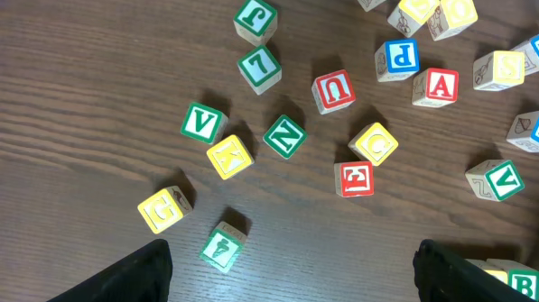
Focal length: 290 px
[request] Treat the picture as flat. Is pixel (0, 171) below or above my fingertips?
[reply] above
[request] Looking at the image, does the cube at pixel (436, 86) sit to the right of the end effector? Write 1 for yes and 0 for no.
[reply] 1
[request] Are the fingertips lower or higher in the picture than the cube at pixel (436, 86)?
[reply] lower
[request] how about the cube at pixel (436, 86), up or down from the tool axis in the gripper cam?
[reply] up
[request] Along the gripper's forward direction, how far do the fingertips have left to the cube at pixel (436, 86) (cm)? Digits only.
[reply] 19.7
